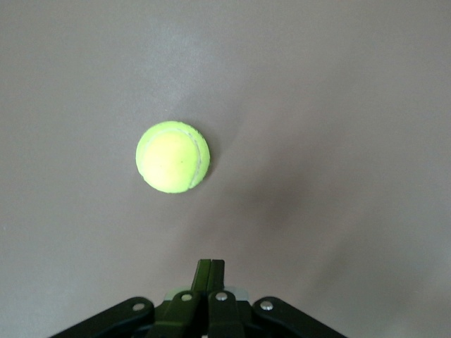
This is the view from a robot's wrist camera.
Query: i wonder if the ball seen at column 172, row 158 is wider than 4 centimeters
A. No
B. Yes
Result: B. Yes
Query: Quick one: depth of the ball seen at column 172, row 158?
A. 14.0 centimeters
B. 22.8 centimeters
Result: B. 22.8 centimeters
